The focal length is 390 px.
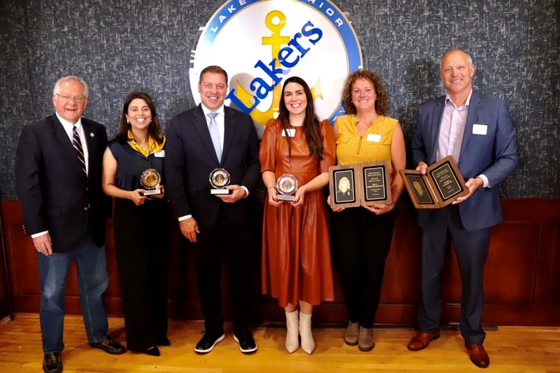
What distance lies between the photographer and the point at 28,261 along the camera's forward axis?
3.04 metres

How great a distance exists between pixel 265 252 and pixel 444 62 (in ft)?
5.08

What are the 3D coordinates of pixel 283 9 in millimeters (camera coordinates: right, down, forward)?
(22, -1226, 2717)

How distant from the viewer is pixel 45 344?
2359 mm

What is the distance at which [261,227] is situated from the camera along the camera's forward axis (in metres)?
2.85

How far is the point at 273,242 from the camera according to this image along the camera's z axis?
2.35 m

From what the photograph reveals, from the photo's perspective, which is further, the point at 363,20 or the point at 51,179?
the point at 363,20

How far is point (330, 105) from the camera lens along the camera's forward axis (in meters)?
2.77

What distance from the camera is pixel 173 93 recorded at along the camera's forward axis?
285cm

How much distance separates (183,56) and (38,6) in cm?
113

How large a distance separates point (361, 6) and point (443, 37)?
1.94 feet

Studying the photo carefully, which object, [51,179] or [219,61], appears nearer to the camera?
[51,179]

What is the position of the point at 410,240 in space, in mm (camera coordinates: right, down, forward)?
(921, 381, 2771)

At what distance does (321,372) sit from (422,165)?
1342 millimetres

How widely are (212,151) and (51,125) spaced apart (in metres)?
0.91

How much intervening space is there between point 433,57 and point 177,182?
1882 millimetres

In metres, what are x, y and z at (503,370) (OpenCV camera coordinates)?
(1.29, 1.07, 2.27)

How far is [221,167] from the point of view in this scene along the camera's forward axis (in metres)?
2.33

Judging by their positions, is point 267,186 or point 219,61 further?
point 219,61

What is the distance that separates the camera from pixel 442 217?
93.1 inches

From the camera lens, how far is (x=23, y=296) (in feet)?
10.1
